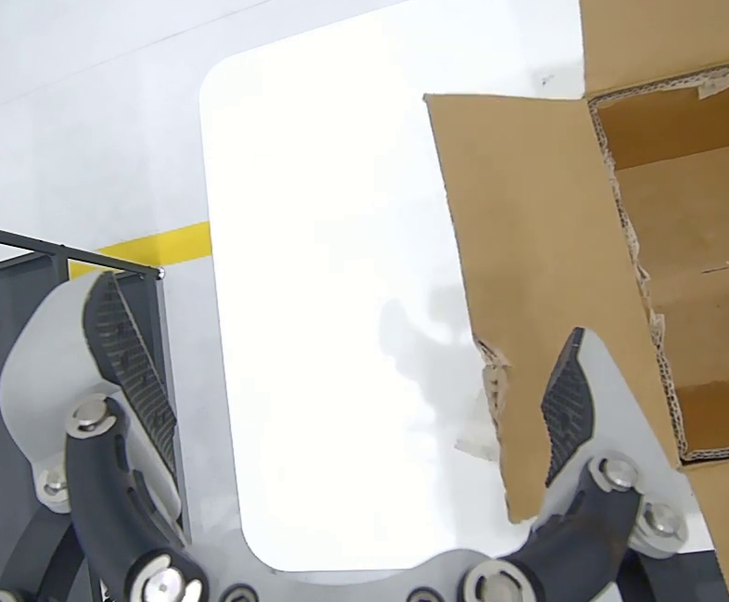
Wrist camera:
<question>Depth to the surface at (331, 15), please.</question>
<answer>1199 millimeters from the camera.</answer>
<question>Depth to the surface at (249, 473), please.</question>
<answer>470 millimeters from the camera.</answer>
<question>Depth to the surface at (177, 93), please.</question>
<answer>1246 millimeters from the camera.</answer>
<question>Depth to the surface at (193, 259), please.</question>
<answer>1194 millimeters from the camera.</answer>
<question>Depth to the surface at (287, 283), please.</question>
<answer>485 millimeters from the camera.</answer>
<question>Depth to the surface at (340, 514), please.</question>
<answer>450 millimeters from the camera.</answer>
